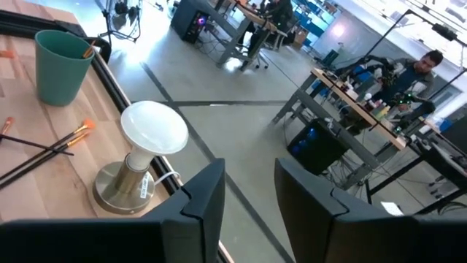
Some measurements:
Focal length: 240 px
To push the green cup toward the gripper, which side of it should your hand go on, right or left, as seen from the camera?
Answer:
Left.
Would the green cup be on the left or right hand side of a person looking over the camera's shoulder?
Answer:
Left.
